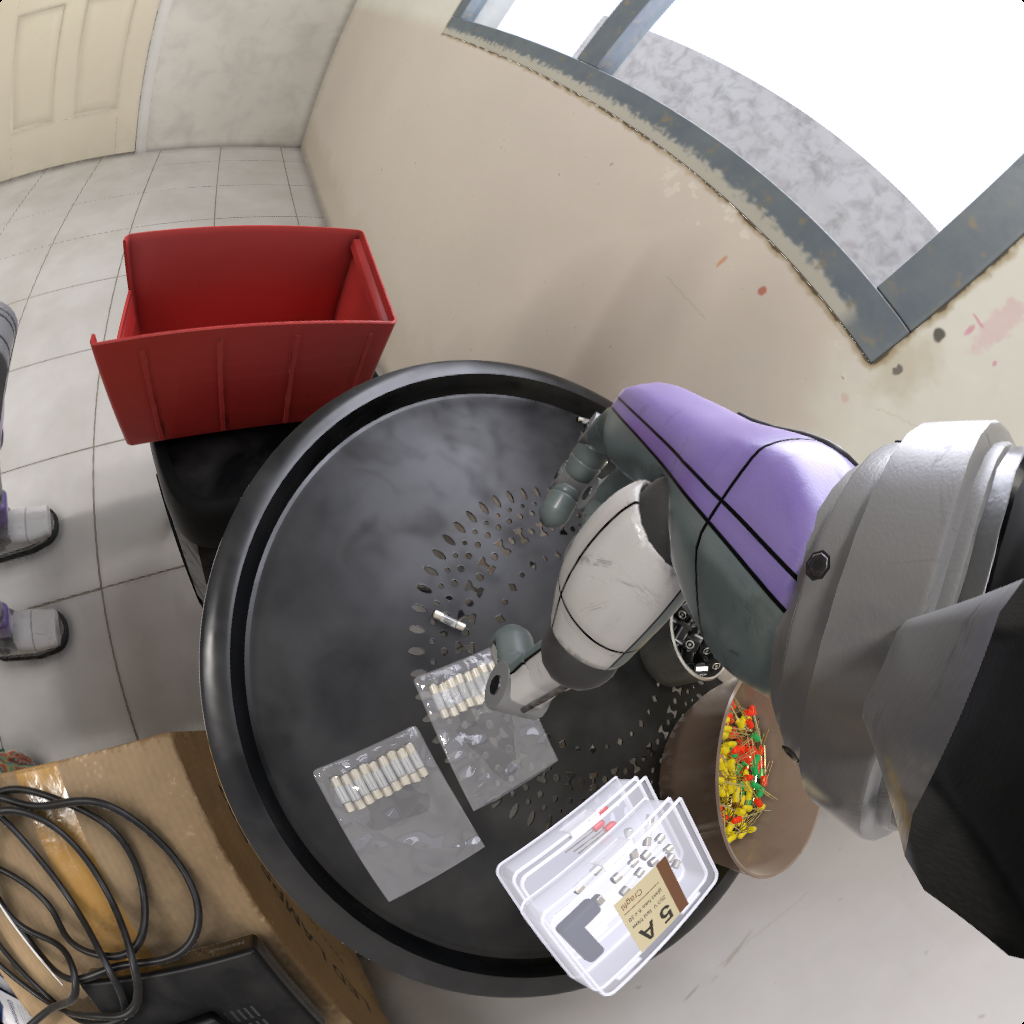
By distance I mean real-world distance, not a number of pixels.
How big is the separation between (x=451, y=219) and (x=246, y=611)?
786mm

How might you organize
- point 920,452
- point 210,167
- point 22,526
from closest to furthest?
point 920,452
point 22,526
point 210,167

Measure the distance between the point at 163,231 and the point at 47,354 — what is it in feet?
2.926

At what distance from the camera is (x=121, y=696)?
461mm

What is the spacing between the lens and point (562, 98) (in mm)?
431

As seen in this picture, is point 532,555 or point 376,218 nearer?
point 532,555

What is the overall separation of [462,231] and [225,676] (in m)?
0.782

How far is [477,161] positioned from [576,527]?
2.295ft

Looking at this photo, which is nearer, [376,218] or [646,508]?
[646,508]

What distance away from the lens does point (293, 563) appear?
0.702 feet

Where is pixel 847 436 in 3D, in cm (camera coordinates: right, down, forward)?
(31.2, -7.0, 31.7)

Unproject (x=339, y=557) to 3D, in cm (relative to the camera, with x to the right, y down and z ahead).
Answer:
(-9.6, 2.5, 22.9)

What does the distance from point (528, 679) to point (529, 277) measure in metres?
0.610

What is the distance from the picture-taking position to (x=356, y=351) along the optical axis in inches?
12.49

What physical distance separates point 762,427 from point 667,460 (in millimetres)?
22

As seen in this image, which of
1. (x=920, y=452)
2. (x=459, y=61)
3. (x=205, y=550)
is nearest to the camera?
(x=920, y=452)

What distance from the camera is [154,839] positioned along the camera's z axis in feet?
0.550

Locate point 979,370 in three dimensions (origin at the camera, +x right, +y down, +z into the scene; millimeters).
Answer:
(392, -119, 197)

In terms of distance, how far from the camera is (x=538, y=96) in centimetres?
45.8

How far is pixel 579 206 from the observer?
48.0cm

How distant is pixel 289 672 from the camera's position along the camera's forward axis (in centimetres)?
18.8

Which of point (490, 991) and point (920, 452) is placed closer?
point (920, 452)

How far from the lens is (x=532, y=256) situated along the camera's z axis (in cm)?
56.8
